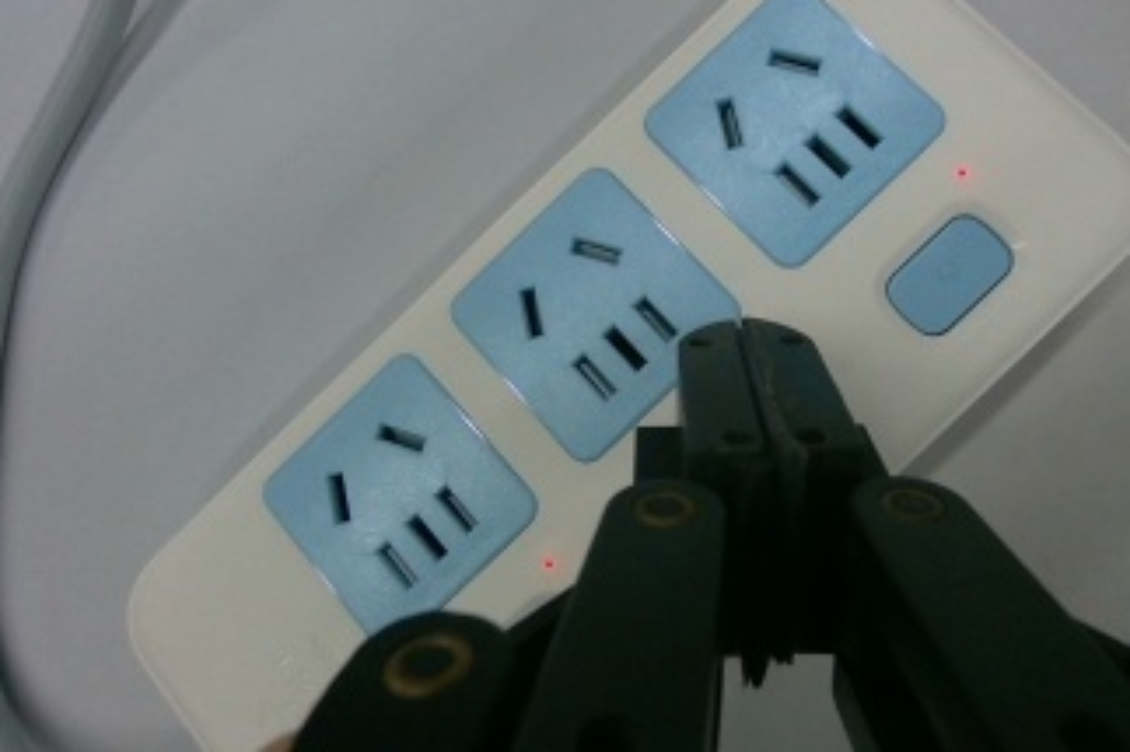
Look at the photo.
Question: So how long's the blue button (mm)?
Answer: 18

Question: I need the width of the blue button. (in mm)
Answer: 11

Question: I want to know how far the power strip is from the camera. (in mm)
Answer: 115

